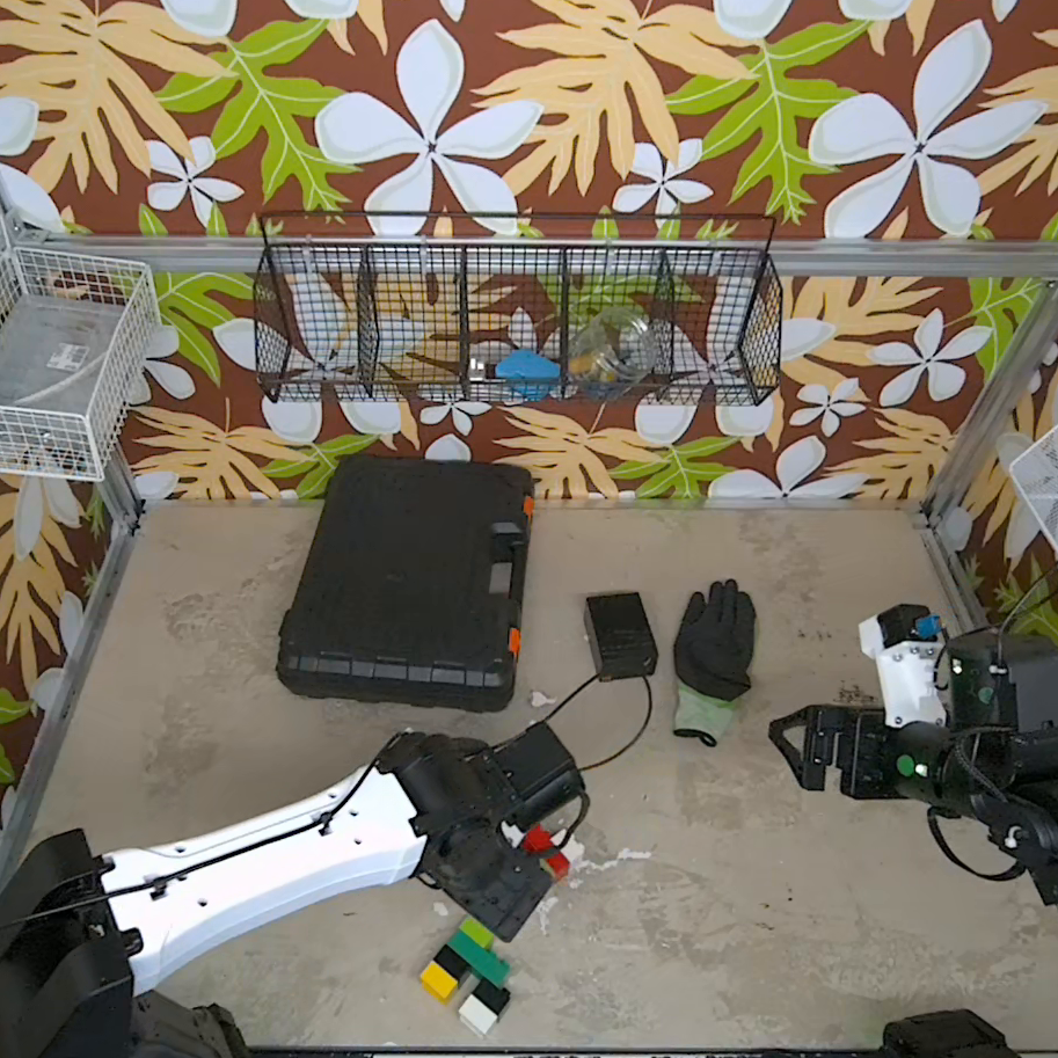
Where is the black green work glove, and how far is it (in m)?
(714, 647), 1.059 m
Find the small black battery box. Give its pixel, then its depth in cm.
(624, 648), 101.3 cm
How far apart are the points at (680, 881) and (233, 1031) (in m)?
0.458
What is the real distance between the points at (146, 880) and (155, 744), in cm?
58.4
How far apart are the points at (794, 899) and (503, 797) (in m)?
0.449
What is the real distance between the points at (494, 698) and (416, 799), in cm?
43.8
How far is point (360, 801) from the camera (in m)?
0.522
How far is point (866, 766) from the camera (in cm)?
62.7
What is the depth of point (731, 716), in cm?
100.5
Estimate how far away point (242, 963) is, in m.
0.841
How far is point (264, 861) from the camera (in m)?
0.473
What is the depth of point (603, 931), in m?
0.859
